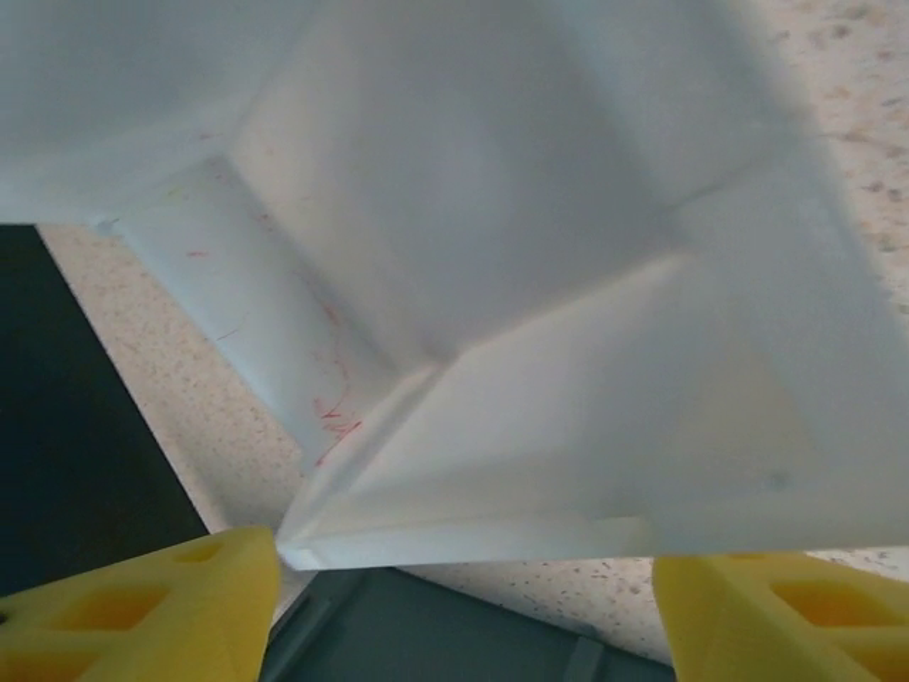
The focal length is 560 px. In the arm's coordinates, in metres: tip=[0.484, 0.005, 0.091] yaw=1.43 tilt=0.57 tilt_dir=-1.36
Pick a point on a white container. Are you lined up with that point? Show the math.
White container: at (526, 255)
Going straight down, the gripper lands at: (615, 322)
Error right in the image ≈ -0.026 m
Error up in the image ≈ 0.013 m
Image right, in the arm's axes = (cos(yaw), sin(yaw)) = (cos(1.43), sin(1.43)) = (0.140, 0.990)
Image up, in the arm's axes = (-sin(yaw), cos(yaw)) = (-0.990, 0.140)
Move = error right × image right + error up × image up = -0.026 × (0.140, 0.990) + 0.013 × (-0.990, 0.140) = (-0.017, -0.024) m
Goal = tip + move = (0.484, 0.005) + (-0.017, -0.024) = (0.467, -0.019) m
Length of the move = √((-0.017)² + (-0.024)²) = 0.029 m
Lined up (within 0.02 m)? 0.029 ≥ 0.02, so no
